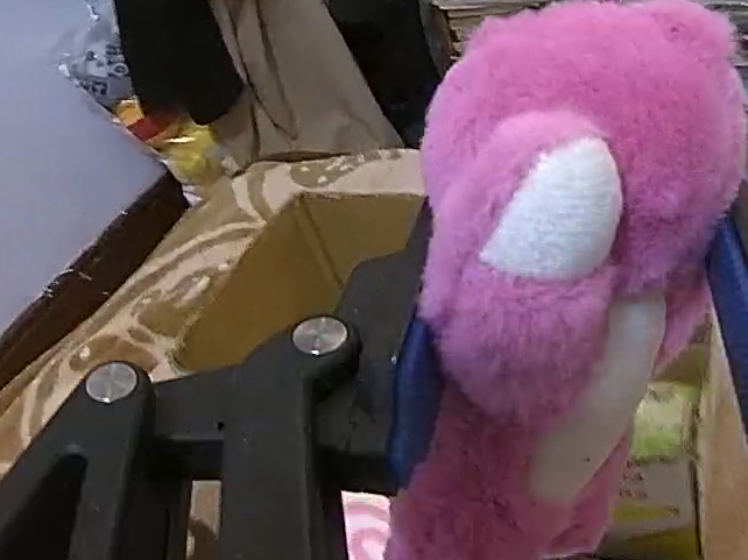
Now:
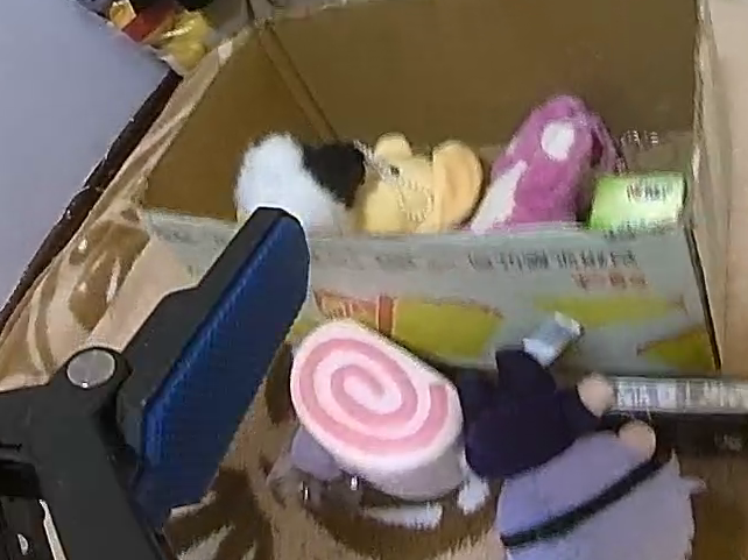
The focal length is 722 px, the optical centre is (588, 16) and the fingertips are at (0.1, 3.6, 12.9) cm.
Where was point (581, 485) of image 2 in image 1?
out of view
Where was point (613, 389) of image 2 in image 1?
out of view
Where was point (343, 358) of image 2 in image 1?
[363, 521]
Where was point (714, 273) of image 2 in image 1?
[707, 480]
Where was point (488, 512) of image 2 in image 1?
out of view
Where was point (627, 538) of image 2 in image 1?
out of view
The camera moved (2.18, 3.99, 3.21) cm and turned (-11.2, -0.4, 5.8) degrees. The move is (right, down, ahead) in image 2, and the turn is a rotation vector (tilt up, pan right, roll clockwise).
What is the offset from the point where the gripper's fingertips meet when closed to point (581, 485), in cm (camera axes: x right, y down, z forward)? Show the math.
In image 1: out of view, so can't triangulate
Estimated depth ≈ 20.5 cm
Right of the camera ≈ -0.2 cm
Down from the camera ≈ 15.7 cm
Offset = (right, down, depth) − fingertips = (-0.2, 15.7, 20.5) − (0.1, 3.6, 12.9) = (-0.3, 12.1, 7.6) cm
Between the fingers? no
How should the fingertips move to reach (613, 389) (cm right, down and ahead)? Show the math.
In image 1: out of view, so can't triangulate
Estimated depth ≈ 23.2 cm
Right of the camera ≈ 0.9 cm
Down from the camera ≈ 13.3 cm
Offset = (right, down, depth) − fingertips = (0.9, 13.3, 23.2) − (0.1, 3.6, 12.9) = (0.8, 9.7, 10.3) cm
Between the fingers? no
